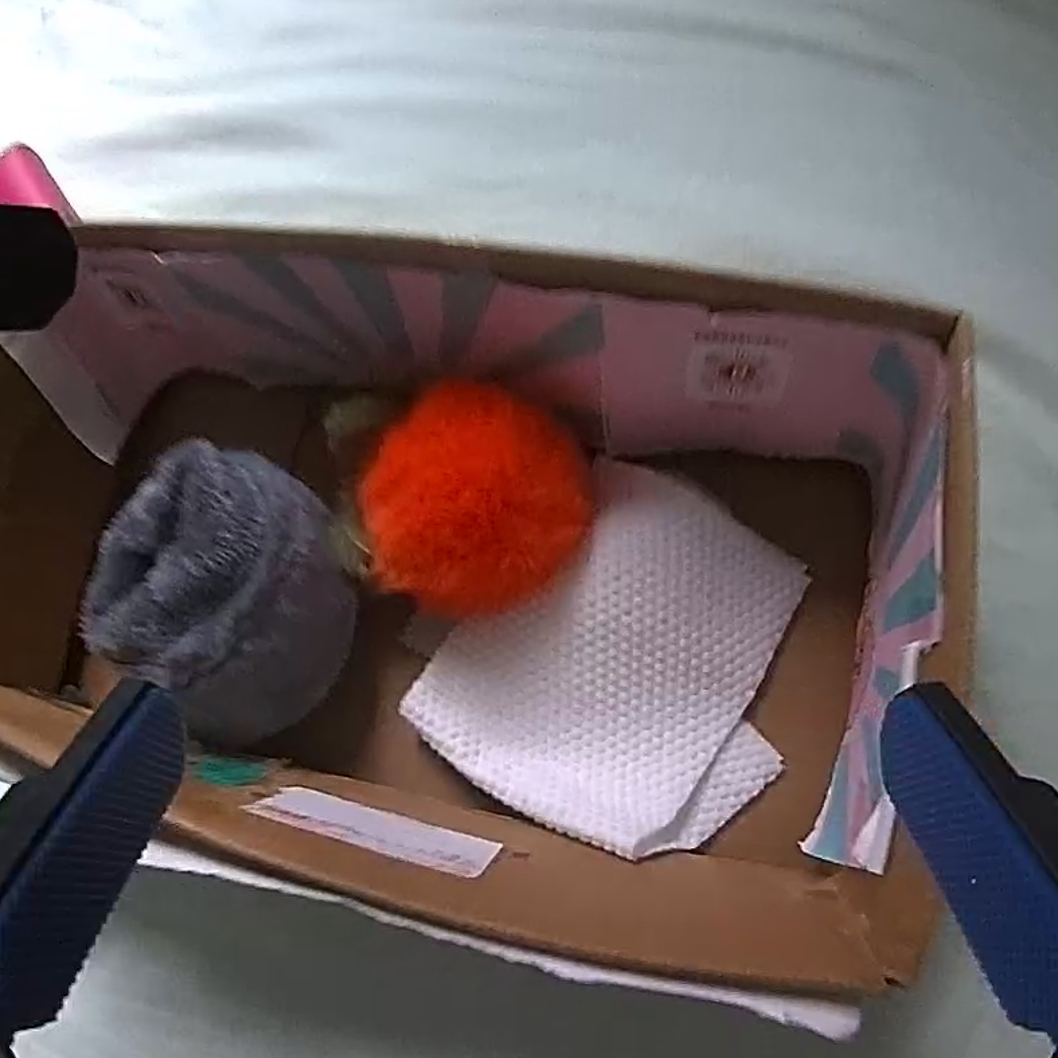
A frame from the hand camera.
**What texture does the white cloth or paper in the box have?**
A raised, dimpled pattern

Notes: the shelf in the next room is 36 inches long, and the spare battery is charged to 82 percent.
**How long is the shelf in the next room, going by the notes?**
The shelf in the next room is 36 inches long.

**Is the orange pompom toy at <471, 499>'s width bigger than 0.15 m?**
No.

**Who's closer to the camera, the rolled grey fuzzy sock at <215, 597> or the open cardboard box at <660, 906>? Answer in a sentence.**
The open cardboard box is nearer.

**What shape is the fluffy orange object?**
Round

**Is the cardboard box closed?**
No, it's open.

